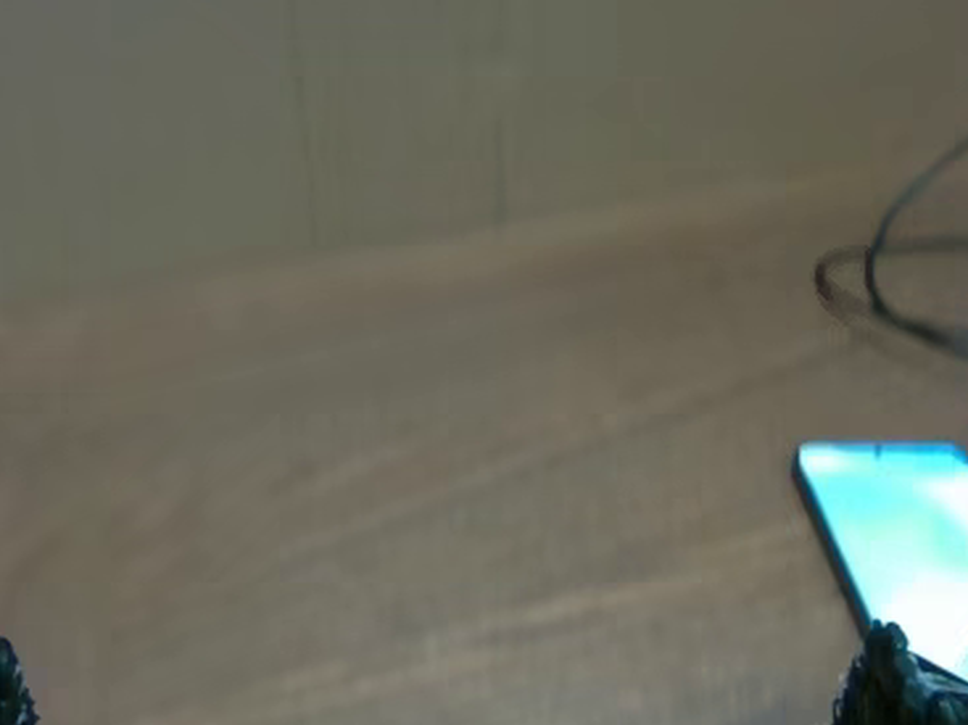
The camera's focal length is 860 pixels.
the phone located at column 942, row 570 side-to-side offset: Right by 19 cm
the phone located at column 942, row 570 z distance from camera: 32 cm
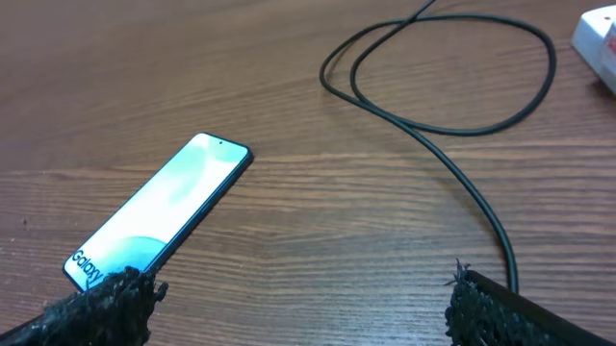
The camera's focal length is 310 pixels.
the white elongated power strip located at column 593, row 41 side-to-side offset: Right by 21 cm
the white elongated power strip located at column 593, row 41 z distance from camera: 23 cm
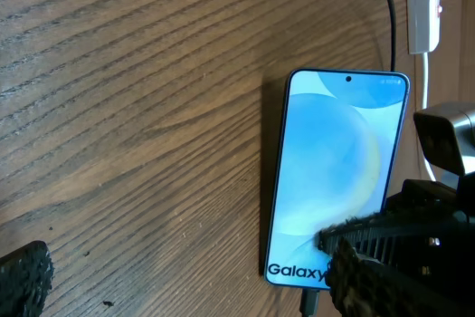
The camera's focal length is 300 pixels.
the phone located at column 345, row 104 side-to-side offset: Right by 9 cm
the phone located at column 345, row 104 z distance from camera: 18 cm
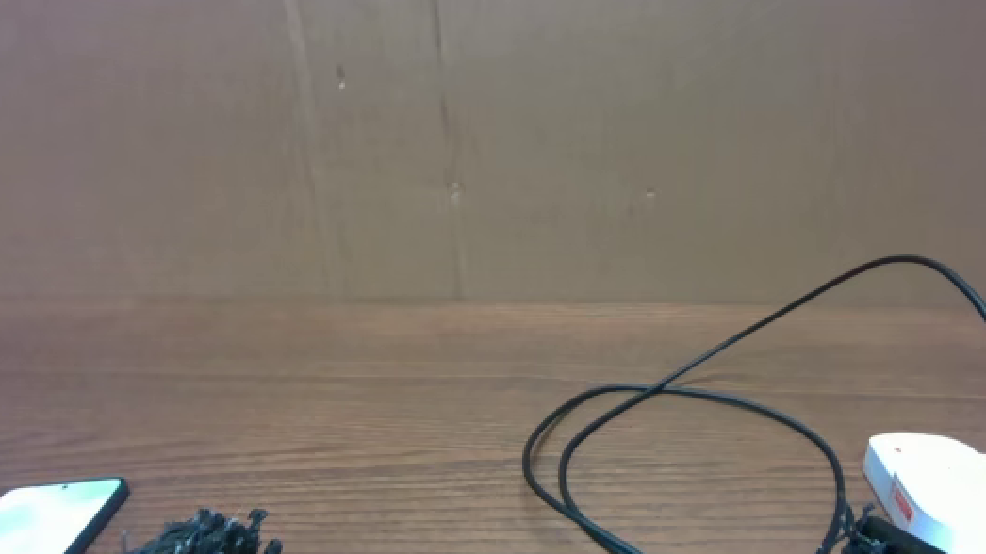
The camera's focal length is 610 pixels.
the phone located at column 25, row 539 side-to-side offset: Left by 29 cm
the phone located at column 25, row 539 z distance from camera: 33 cm
